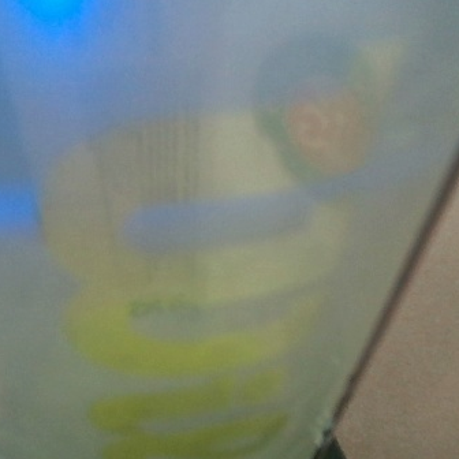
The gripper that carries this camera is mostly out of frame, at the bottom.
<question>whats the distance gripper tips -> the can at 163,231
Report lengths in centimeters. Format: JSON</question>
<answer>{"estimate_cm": 6.8}</answer>
